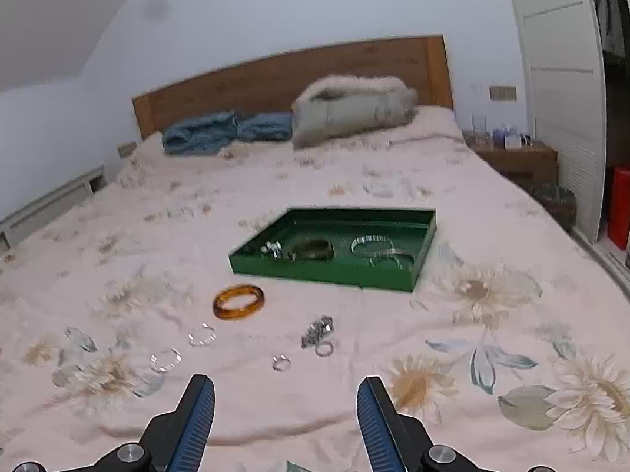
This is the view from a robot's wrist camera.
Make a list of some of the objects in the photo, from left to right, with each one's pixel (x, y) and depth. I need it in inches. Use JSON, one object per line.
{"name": "blue folded cloth", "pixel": [207, 134], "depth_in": 65.6}
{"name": "amber bangle", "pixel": [219, 312], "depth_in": 19.7}
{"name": "blue folded cloth", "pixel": [277, 126], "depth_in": 63.2}
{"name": "beige pillow", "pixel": [315, 122], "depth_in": 55.0}
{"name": "dark bangle", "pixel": [321, 249], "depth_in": 24.3}
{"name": "green tray", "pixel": [413, 230], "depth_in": 24.2}
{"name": "wooden nightstand", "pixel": [536, 163], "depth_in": 53.0}

